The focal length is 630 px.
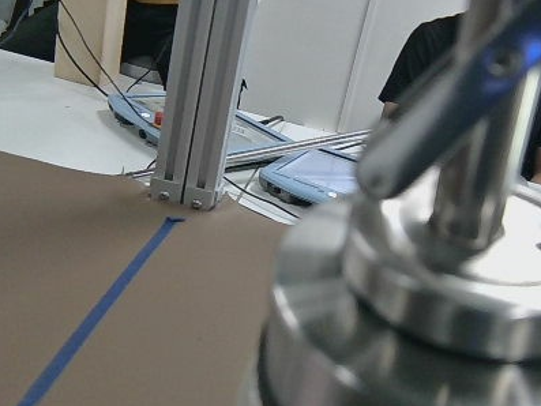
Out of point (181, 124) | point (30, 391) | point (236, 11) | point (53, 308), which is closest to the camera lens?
point (30, 391)

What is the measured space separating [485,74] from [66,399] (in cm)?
33.8

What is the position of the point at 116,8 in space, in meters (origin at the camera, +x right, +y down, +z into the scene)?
(-0.301, -0.382, 1.264)

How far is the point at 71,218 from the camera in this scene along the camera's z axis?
0.575 metres

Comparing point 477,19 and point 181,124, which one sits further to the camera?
point 181,124

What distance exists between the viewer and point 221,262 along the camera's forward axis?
55.4 centimetres

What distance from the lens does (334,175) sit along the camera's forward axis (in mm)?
1002

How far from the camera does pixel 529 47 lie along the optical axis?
115mm

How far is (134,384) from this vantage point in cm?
40.1

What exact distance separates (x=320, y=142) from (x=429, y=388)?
92.5cm

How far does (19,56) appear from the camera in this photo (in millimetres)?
1359

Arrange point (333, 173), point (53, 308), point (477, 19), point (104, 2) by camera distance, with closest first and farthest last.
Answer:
1. point (477, 19)
2. point (53, 308)
3. point (333, 173)
4. point (104, 2)

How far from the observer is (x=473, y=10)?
11.9 centimetres

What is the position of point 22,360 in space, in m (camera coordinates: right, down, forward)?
(-0.152, 0.097, 0.404)

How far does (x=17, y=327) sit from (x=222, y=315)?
0.140m

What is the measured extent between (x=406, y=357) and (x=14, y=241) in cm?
46.2

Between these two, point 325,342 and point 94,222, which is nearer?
point 325,342

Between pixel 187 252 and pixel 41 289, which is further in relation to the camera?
pixel 187 252

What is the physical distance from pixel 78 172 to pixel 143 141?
0.400 m

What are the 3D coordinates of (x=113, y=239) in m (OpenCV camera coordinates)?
(-0.134, 0.031, 0.556)

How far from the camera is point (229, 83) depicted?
571 mm

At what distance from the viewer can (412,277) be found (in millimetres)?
128

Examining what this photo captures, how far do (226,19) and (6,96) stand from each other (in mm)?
704
